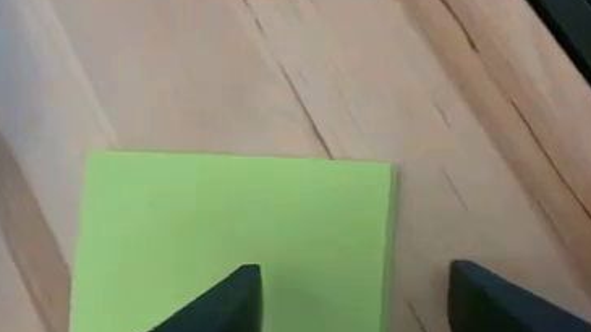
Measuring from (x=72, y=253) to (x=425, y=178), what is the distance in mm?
89

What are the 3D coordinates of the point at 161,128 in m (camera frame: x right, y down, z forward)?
(-0.032, -0.009, 0.128)

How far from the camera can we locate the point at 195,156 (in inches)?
4.67

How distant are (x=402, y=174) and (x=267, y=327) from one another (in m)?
0.043

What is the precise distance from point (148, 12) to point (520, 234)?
101 mm

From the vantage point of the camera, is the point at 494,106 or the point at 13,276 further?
the point at 13,276

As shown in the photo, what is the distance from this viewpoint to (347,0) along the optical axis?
0.117m

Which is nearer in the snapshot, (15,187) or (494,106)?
(494,106)

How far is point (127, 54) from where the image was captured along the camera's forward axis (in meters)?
0.134

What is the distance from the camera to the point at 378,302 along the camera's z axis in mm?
102

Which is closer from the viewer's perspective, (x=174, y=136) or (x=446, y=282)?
(x=446, y=282)

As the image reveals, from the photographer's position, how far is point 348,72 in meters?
0.115

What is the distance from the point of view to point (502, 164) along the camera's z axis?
103mm

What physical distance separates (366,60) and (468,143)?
28 mm

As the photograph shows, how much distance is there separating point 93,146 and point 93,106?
0.034 feet

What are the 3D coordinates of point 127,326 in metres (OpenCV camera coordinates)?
(-0.039, 0.037, 0.119)

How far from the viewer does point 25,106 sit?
0.142 metres

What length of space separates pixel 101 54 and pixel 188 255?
5.8cm

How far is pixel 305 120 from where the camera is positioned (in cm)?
11.7

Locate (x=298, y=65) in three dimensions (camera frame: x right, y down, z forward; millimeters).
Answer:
(1, -22, 119)

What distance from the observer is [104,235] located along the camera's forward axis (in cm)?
12.4
